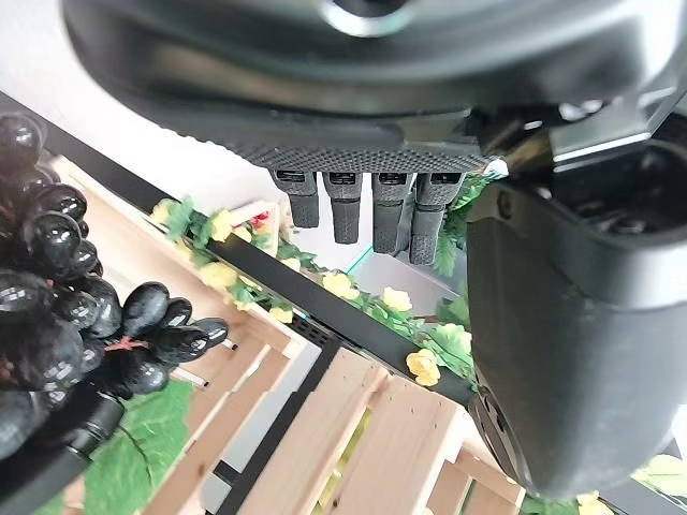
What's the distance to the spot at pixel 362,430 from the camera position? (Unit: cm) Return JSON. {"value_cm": 25.7}
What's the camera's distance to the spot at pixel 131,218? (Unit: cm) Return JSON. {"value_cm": 35.5}
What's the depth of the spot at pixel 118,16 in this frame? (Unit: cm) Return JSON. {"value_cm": 4.3}
